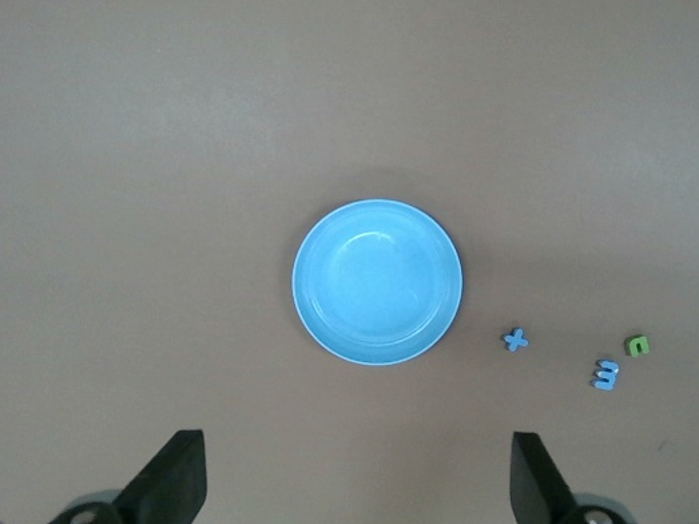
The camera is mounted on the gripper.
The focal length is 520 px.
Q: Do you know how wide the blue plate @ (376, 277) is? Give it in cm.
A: 19.9 cm
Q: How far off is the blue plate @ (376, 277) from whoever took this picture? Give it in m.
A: 0.631 m
